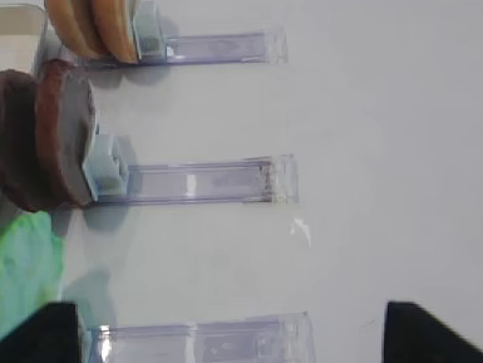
What's the spacing between the jaw tips and the outer patty at (x=4, y=137), in centimetres?
Answer:
27.9 centimetres
